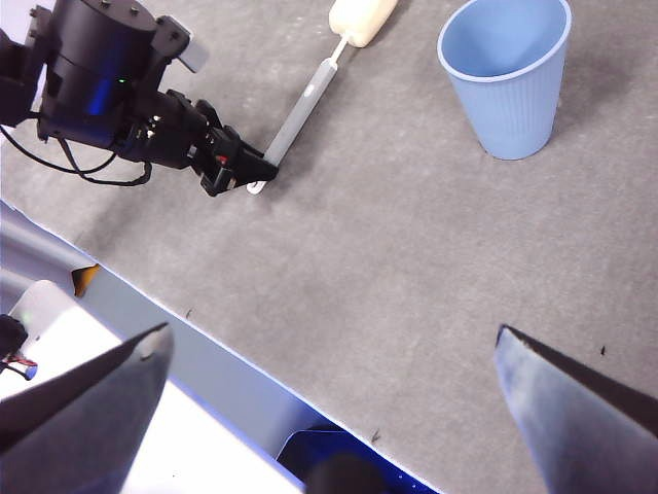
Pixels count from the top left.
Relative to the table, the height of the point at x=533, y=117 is 5.4 centimetres.
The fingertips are 22.3 centimetres off the table.
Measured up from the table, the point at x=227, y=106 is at 0.0 centimetres.
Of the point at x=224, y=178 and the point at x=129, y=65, the point at x=224, y=178 is lower.
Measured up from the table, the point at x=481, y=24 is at 9.2 centimetres.
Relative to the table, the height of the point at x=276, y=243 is 0.0 centimetres.
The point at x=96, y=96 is 17.7 centimetres above the table.
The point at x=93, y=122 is 16.4 centimetres above the table.
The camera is 34.3 centimetres above the table.
